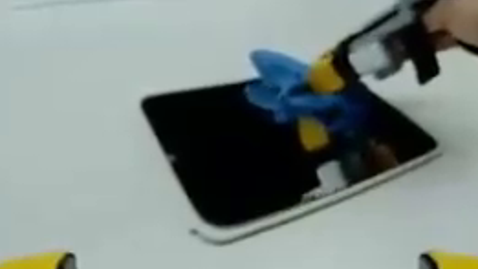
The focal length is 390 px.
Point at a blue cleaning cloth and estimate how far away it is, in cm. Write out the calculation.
Pixel: (282, 94)
Opposite edges: (261, 78), (362, 126)
Span in the image = sqrt((362 - 261)^2 + (126 - 78)^2) = 112 px
Real span: about 10.1 cm
Depth = focal length * real span / span in the image = 390 * 10.1 / 112 = 35.2 cm
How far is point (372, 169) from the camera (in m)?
0.276
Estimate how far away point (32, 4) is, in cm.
53.1
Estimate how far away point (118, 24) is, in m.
0.483
